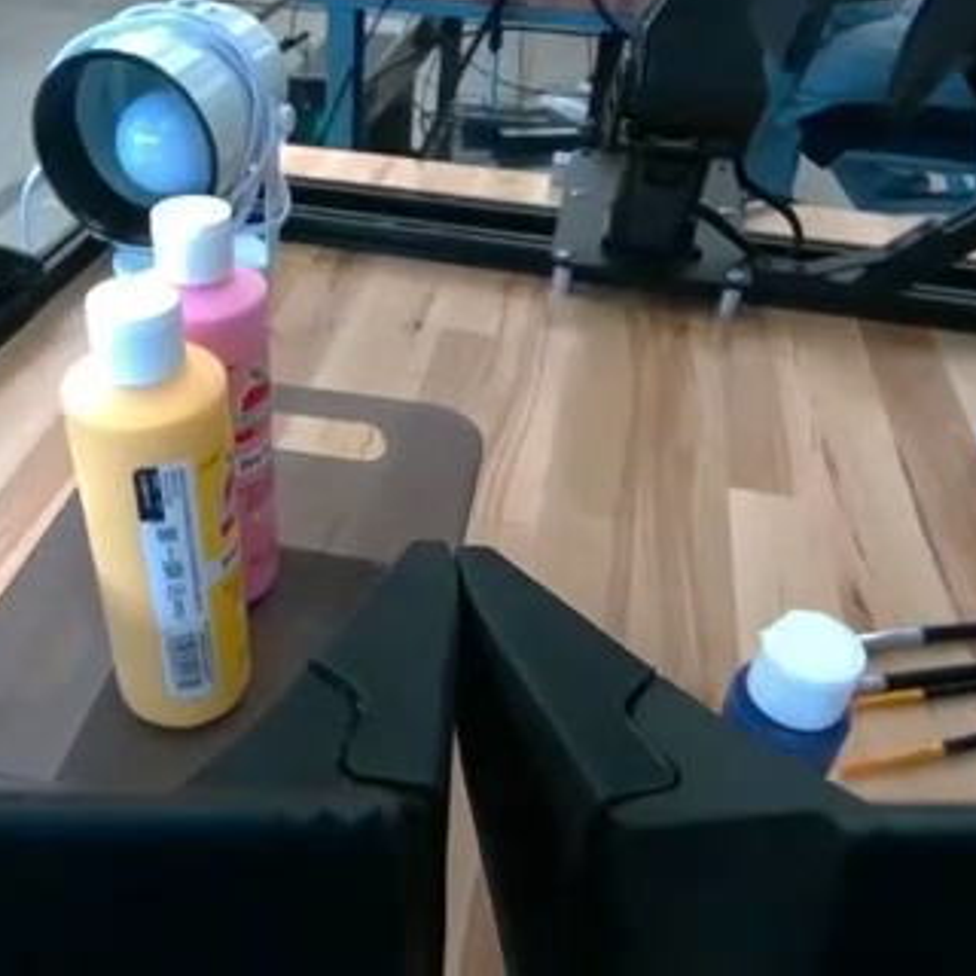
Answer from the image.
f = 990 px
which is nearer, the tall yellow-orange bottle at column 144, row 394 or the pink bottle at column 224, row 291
The tall yellow-orange bottle is nearer the lens.
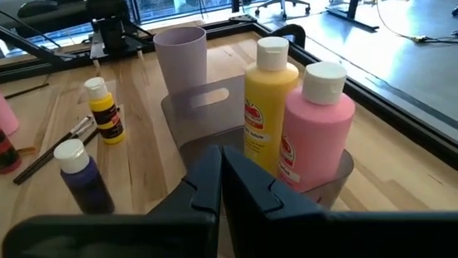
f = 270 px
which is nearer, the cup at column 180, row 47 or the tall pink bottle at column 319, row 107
The tall pink bottle is nearer the lens.
